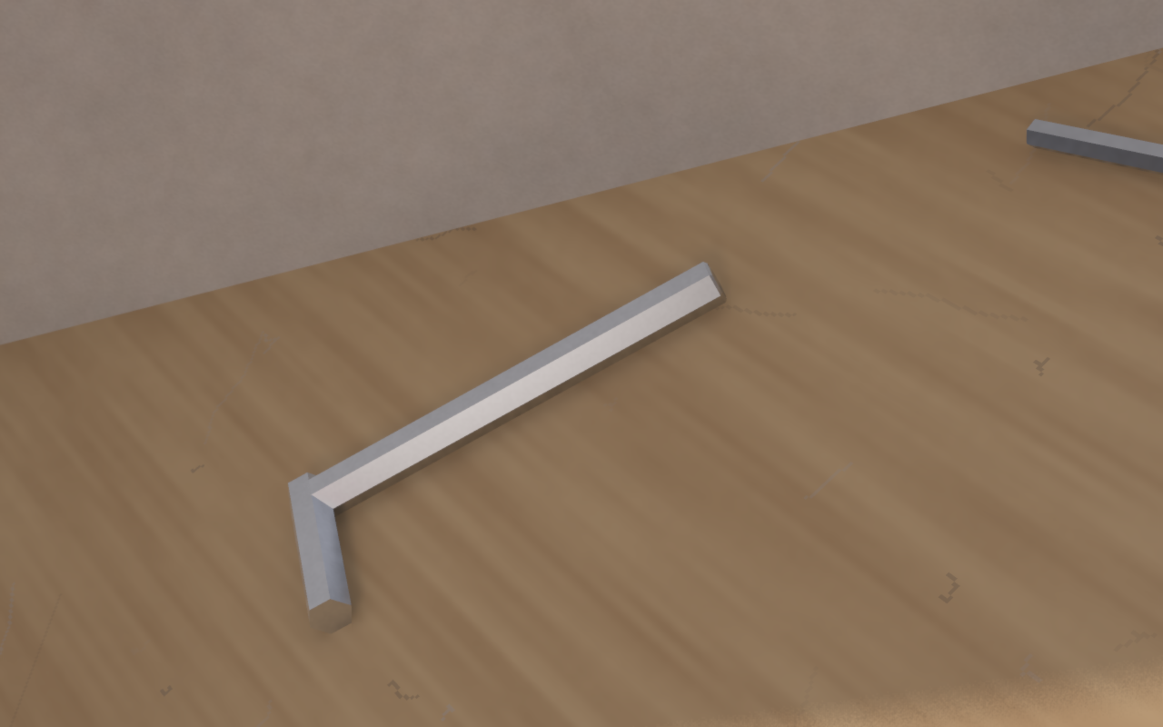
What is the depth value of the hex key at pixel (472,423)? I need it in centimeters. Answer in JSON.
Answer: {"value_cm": 37.0}
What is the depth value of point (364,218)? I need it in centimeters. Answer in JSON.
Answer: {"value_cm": 41.9}
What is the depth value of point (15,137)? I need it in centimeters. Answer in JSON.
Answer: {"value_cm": 41.8}
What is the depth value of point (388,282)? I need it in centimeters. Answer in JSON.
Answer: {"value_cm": 41.6}
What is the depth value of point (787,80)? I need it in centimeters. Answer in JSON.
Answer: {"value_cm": 37.7}
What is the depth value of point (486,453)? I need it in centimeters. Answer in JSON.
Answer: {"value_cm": 37.0}
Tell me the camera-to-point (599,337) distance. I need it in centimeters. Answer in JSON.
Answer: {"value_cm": 36.6}
